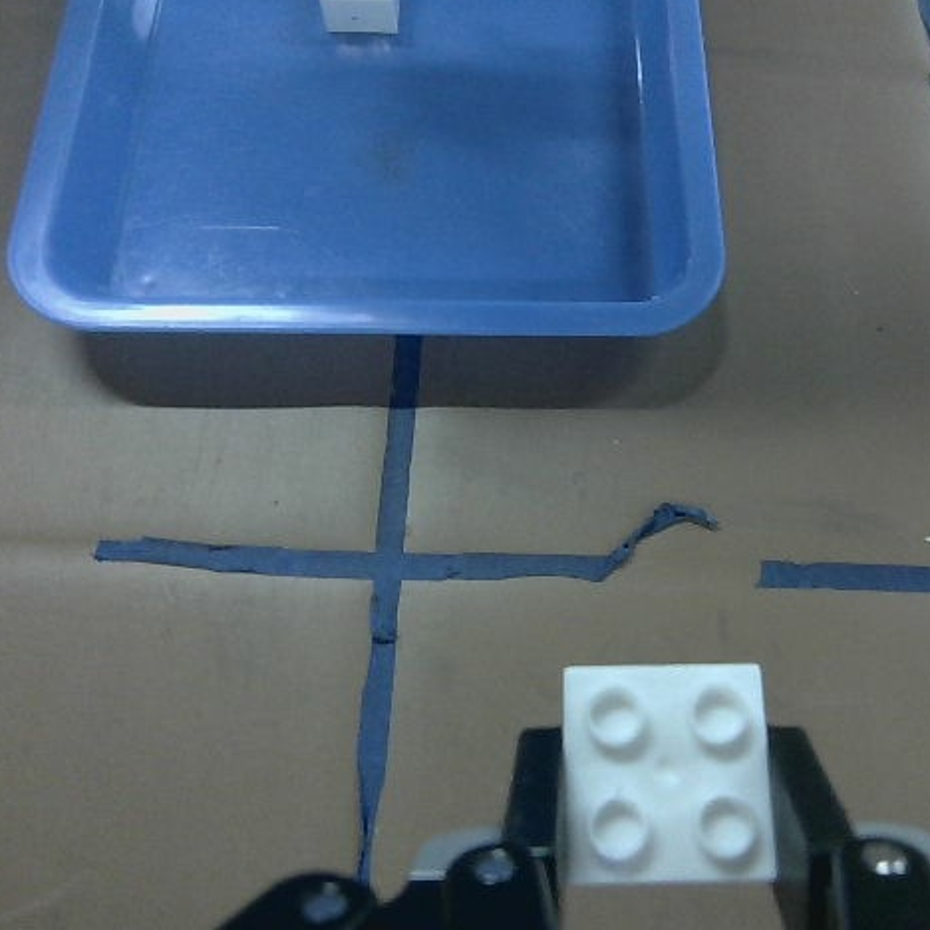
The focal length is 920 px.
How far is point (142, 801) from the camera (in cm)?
29.6
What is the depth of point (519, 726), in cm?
31.3
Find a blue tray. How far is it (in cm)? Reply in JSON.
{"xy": [491, 169], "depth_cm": 40.0}
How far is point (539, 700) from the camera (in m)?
0.317
